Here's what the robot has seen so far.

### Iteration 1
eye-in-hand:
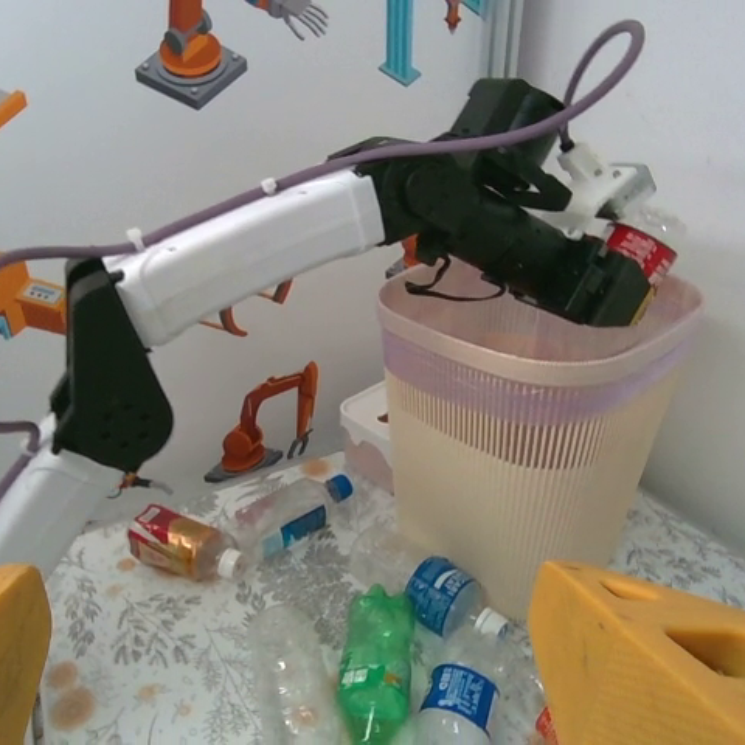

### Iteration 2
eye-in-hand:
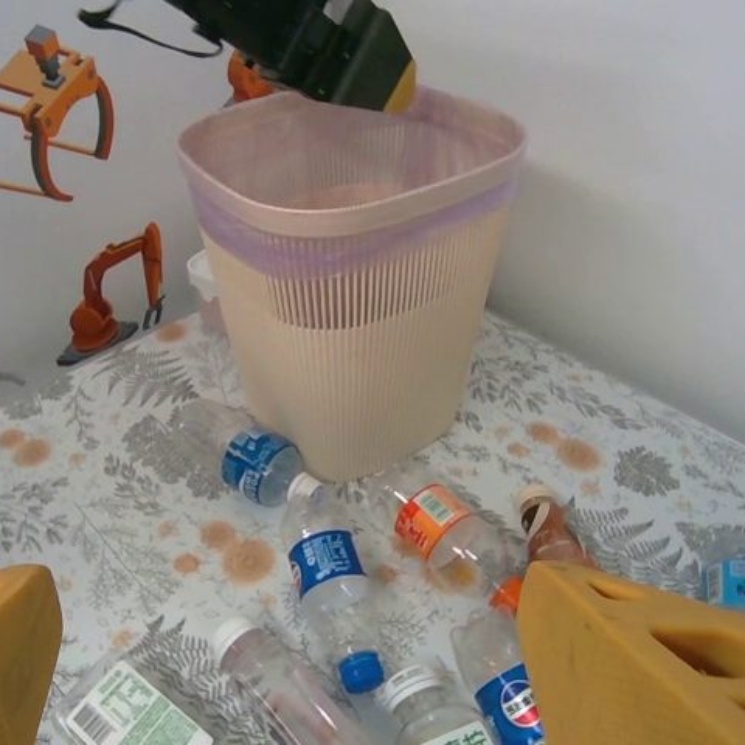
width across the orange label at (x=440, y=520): 2.1 in

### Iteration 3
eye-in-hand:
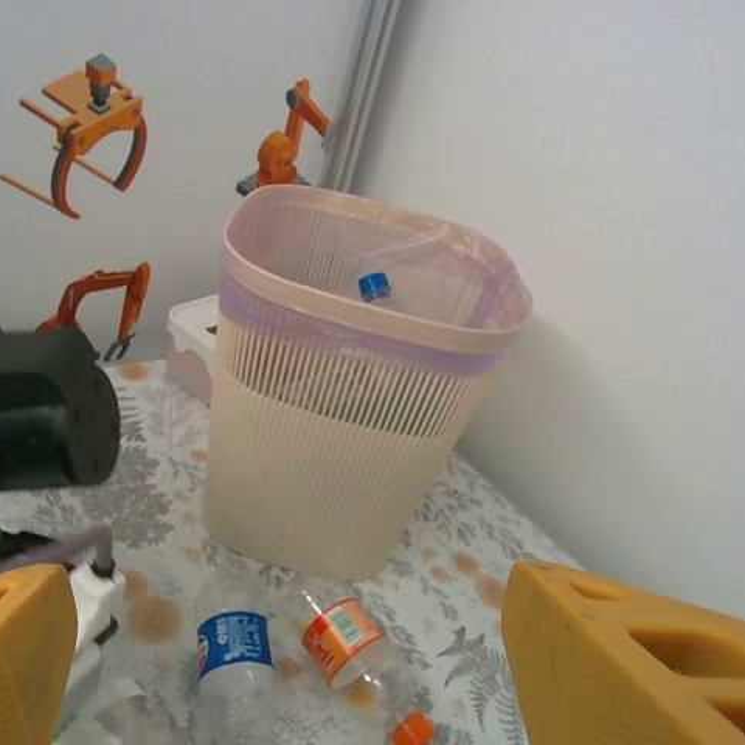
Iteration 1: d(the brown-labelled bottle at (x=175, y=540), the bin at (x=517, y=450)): 14.6 in
